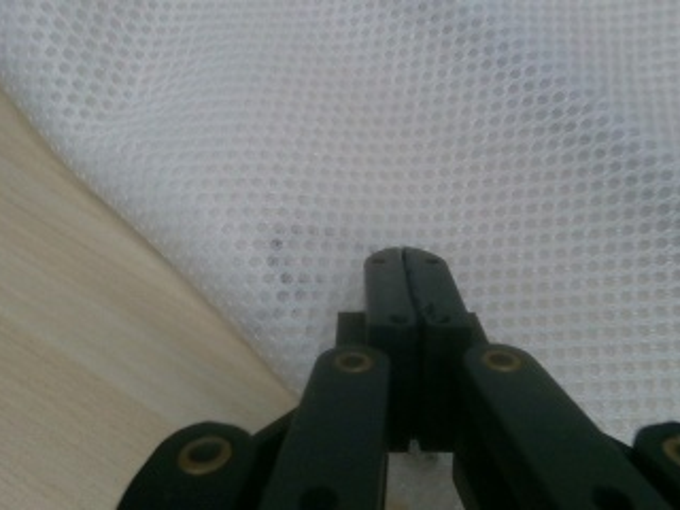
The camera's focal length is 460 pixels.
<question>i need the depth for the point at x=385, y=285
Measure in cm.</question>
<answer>9.1 cm.</answer>
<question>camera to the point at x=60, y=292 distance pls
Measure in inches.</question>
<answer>5.2 in.</answer>
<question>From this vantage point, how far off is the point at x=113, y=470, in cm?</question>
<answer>11.9 cm.</answer>
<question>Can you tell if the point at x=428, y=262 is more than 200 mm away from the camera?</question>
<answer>No.</answer>
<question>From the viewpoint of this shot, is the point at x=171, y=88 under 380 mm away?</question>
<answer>Yes.</answer>
